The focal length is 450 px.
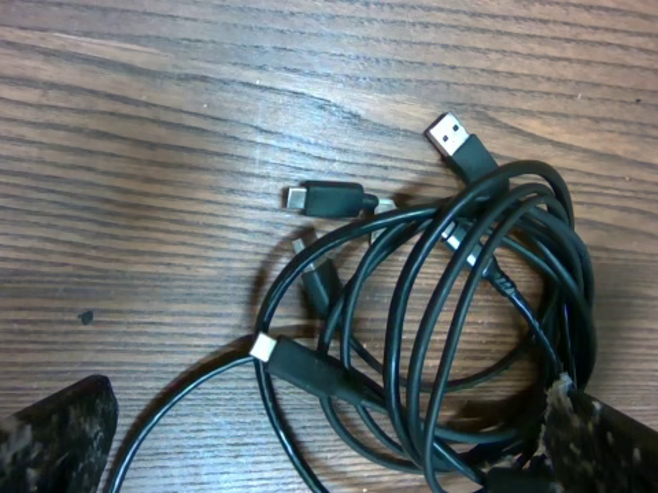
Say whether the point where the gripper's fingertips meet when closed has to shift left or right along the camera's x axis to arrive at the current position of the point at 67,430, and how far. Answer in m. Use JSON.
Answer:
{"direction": "left", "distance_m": 0.047}

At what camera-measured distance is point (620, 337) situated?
21.4 cm

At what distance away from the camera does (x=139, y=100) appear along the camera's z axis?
143mm

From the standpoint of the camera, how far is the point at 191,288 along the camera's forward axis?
0.514 ft

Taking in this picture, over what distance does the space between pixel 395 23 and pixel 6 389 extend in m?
0.183

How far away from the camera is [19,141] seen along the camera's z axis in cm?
13.6

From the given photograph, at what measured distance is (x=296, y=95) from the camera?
0.156 m

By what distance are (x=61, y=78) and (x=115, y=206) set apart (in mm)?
41

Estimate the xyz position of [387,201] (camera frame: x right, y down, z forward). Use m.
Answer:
(0.022, -0.017, 0.170)

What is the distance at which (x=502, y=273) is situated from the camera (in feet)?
0.601

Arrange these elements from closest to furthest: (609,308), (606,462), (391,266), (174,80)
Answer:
(606,462)
(174,80)
(391,266)
(609,308)

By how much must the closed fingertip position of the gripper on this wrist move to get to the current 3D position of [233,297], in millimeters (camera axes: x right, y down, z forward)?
(-35, -15, 66)

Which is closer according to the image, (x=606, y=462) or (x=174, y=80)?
(x=606, y=462)

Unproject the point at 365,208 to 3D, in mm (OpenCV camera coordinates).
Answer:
(14, -14, 167)

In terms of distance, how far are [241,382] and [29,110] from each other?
114mm

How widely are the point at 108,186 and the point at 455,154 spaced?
0.122 metres

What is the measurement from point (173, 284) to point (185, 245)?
0.046 feet

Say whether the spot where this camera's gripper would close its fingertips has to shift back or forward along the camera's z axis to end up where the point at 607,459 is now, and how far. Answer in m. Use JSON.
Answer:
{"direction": "back", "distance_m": 0.021}

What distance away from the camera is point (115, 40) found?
139 millimetres

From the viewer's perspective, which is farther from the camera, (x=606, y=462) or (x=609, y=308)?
(x=609, y=308)

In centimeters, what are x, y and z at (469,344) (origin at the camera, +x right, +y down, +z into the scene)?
(6.1, 4.2, 19.1)

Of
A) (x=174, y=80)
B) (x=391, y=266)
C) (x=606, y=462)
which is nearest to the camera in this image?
(x=606, y=462)

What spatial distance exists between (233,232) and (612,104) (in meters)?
0.172

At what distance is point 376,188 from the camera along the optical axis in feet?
0.555

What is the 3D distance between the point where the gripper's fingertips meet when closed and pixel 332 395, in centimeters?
7.0

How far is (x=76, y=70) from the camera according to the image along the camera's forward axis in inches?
5.41

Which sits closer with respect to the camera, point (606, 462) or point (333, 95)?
point (606, 462)
